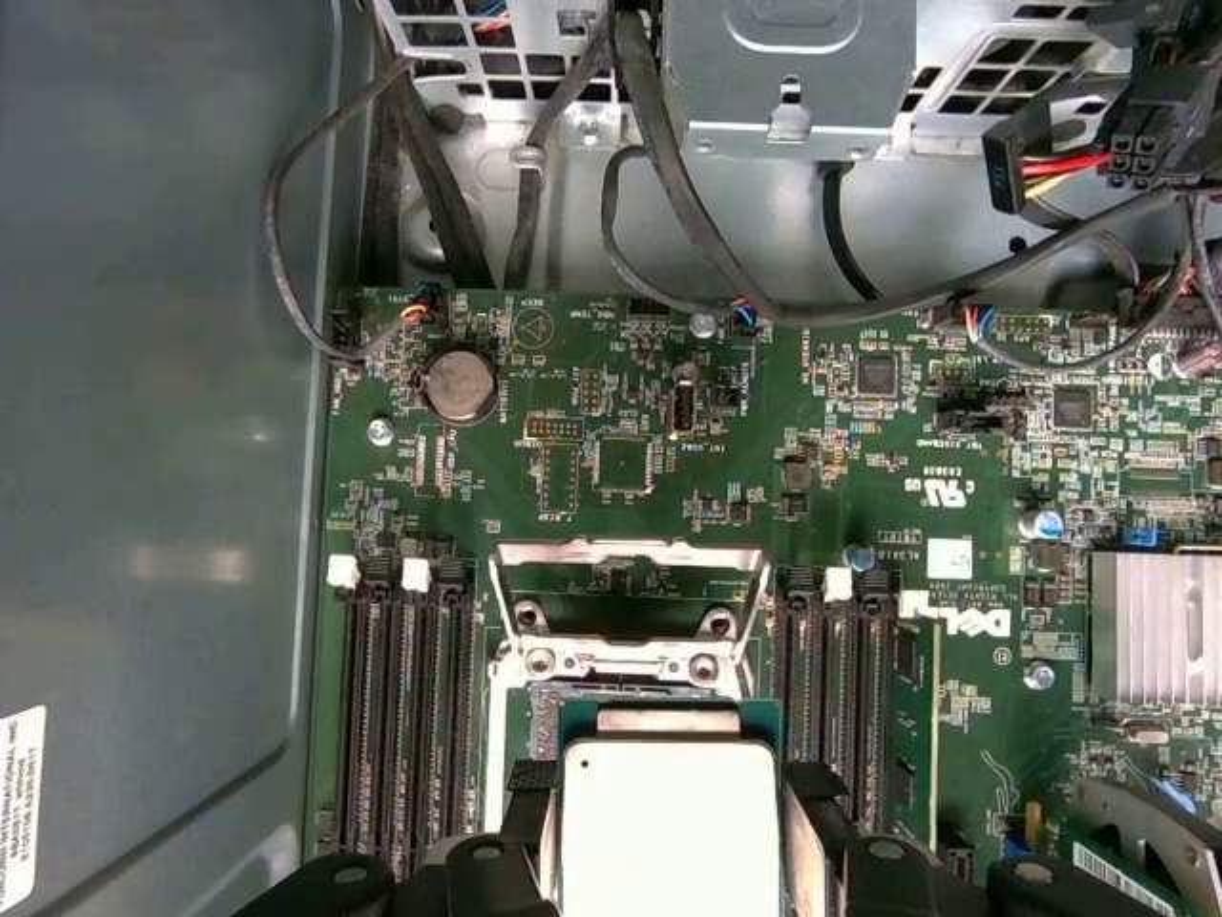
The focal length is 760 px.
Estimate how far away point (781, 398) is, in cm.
22.4
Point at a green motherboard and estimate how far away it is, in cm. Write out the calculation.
Position in the image: (923, 497)
Endpoints: (321, 580), (1090, 590)
Size in the image = √((1090 - 321)² + (590 - 580)²) = 769 px
True size ≈ 22.0 cm
Distance = focal length × true size / size in the image = 760 × 22.0 / 769 = 21.7 cm
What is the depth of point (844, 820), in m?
0.120
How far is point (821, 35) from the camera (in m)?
0.145
